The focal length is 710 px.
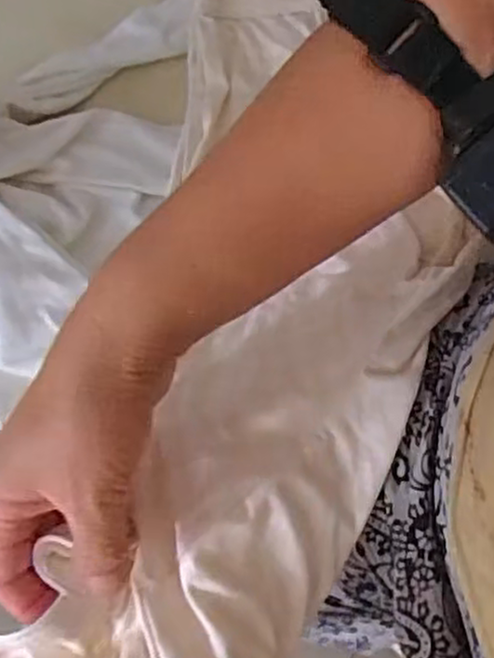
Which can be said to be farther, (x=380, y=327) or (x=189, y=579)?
(x=380, y=327)

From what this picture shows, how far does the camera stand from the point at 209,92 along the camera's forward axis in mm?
609

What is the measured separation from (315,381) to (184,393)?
72mm

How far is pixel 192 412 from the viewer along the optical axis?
1.266ft

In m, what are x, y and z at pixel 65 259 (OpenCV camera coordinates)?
(-0.127, -0.053, 0.538)

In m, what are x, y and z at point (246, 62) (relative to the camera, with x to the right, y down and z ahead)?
(0.001, -0.235, 0.608)

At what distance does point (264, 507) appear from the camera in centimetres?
34.6

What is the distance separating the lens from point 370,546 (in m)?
0.380

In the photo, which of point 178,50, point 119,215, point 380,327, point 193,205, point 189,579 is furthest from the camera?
point 178,50

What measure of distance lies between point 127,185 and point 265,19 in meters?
0.208

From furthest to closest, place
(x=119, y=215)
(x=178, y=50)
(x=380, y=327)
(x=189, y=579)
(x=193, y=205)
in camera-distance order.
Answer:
(x=178, y=50) > (x=119, y=215) > (x=380, y=327) > (x=189, y=579) > (x=193, y=205)

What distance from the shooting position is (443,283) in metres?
0.372

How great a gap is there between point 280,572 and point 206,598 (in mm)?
36

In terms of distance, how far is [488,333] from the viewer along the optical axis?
32.3 centimetres

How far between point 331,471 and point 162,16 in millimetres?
477

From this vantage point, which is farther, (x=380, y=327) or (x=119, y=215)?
(x=119, y=215)

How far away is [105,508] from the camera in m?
0.295

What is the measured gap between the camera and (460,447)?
0.304 meters

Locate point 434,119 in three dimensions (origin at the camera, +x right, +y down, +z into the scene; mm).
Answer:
(74, -83, 262)

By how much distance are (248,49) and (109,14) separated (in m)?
0.173

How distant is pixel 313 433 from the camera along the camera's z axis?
0.365m

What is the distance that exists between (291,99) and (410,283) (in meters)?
0.141

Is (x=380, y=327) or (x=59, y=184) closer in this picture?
(x=380, y=327)
